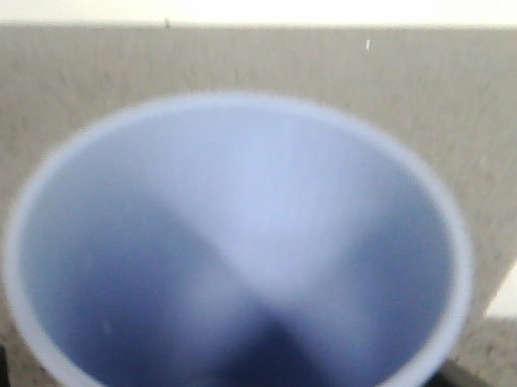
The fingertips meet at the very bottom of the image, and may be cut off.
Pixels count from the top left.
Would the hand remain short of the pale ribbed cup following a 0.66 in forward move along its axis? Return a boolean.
True
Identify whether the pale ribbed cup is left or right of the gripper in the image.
Right.
